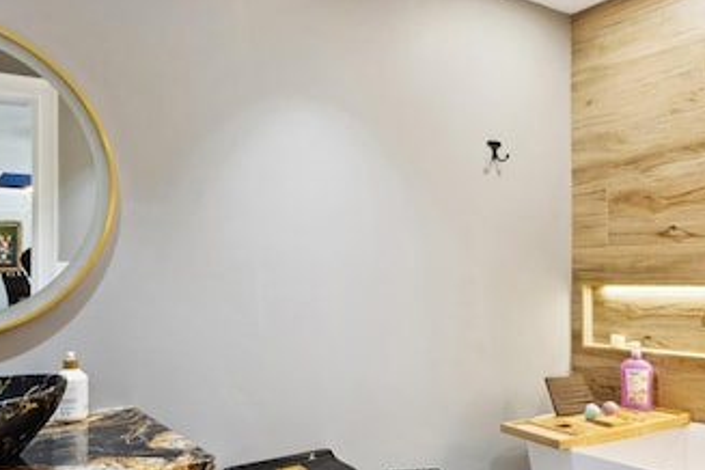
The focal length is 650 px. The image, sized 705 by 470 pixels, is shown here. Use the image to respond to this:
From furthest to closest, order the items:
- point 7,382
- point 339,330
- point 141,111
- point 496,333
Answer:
point 496,333 > point 339,330 > point 141,111 > point 7,382

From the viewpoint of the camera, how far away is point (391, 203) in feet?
8.40

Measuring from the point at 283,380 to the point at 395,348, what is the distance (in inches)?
20.2

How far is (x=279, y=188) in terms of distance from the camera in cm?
227

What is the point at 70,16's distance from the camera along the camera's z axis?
6.30 feet

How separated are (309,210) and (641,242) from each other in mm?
1595

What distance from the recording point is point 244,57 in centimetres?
223

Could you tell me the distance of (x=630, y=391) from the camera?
281 centimetres

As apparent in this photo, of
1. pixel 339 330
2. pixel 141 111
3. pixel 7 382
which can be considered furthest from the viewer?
pixel 339 330

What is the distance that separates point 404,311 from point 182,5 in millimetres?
1358

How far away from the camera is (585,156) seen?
3.20 meters

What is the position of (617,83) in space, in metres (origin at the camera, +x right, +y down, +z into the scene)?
(1.23, -0.70, 3.08)

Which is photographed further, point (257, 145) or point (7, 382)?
point (257, 145)

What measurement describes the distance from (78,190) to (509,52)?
2.01m

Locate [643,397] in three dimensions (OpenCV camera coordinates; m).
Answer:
(1.26, 0.71, 2.78)

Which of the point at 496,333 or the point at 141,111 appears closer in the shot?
the point at 141,111

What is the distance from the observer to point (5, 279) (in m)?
1.75

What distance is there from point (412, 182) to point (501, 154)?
0.54 meters

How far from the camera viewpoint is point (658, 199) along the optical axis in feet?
9.54

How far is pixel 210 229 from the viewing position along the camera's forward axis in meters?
2.11

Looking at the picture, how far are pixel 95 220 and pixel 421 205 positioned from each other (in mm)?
1285

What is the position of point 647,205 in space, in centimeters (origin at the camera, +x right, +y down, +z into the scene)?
(133, -12, 294)

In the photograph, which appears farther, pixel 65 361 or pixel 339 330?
pixel 339 330
